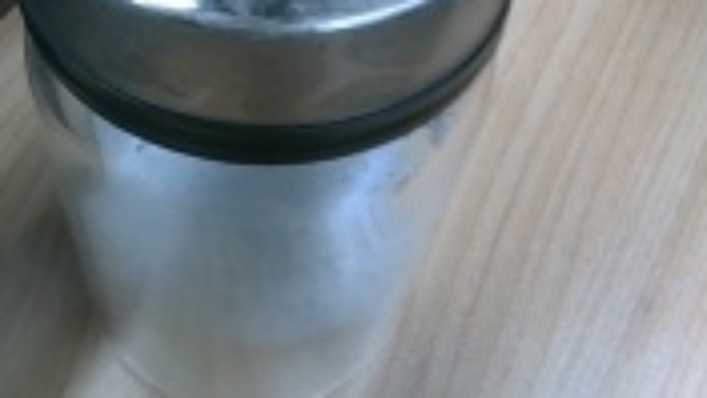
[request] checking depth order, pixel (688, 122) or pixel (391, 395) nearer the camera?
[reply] pixel (391, 395)
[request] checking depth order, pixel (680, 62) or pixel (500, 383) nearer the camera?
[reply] pixel (500, 383)
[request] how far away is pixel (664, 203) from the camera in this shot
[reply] ~7.8 inches
